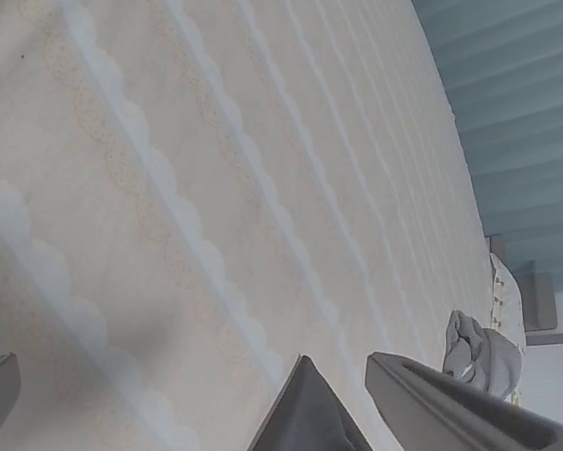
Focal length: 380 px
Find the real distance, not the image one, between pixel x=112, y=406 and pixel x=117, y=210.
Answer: Best guess: 9 centimeters.
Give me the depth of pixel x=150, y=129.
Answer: 18 centimeters or so.
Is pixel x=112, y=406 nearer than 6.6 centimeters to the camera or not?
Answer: no
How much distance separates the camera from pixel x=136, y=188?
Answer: Roughly 17 centimeters from the viewpoint.
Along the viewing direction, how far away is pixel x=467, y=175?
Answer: 124 centimeters.
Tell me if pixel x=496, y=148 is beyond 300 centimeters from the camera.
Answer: no
